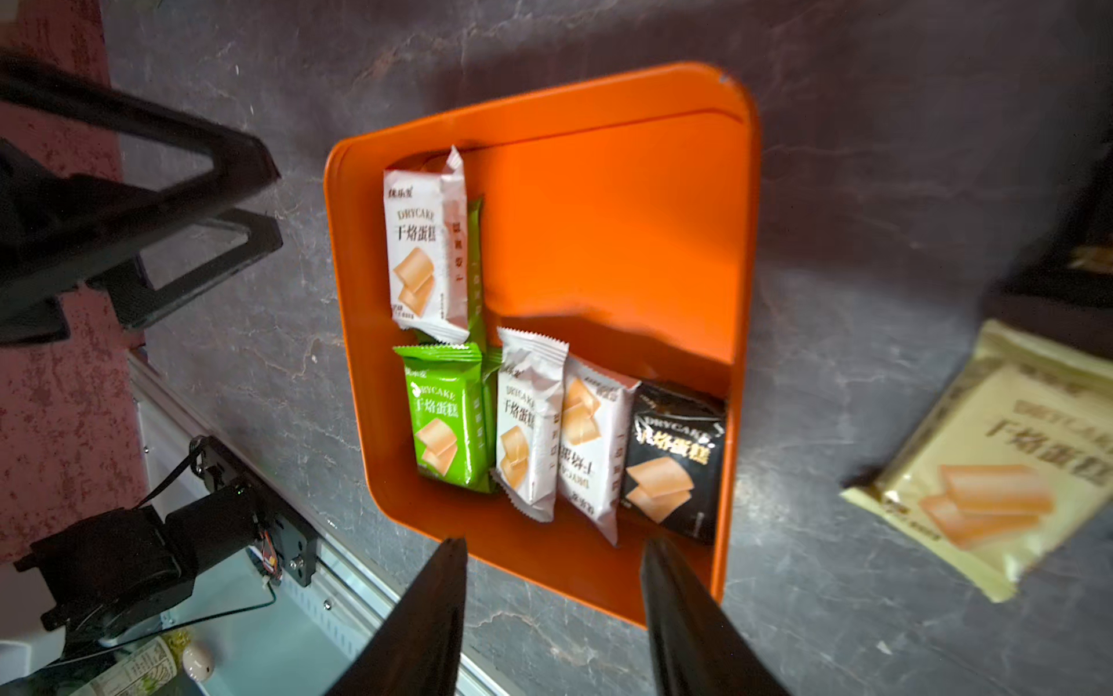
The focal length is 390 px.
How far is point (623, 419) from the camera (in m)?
0.178
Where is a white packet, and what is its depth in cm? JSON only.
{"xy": [423, 199], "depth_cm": 19.7}
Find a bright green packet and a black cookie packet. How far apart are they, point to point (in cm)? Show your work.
Bright green packet: pixel (442, 368), depth ≈ 21.6 cm
Black cookie packet: pixel (678, 419), depth ≈ 16.9 cm
Offset in the image plane ≈ 11.6 cm
Depth offset = 21.6 - 16.9 = 4.7 cm
Straight-line distance = √(offset in the image plane² + depth offset²) = √(11.6² + 4.7²) = 12.5 cm
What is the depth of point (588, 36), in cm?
17.5
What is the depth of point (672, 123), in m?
0.164
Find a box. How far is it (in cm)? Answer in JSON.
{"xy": [612, 167], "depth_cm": 18.0}
